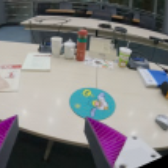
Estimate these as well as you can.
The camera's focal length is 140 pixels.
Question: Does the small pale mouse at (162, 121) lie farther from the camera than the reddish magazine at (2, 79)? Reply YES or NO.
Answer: NO.

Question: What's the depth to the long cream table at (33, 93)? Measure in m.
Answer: I'd estimate 0.642 metres.

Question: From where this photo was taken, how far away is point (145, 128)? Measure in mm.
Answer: Depth: 552 millimetres.

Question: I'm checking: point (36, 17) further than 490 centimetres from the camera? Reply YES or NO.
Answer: NO.

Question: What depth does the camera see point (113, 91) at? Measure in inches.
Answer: It's about 29.3 inches away.

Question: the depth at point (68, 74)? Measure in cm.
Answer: 82.6 centimetres or so.

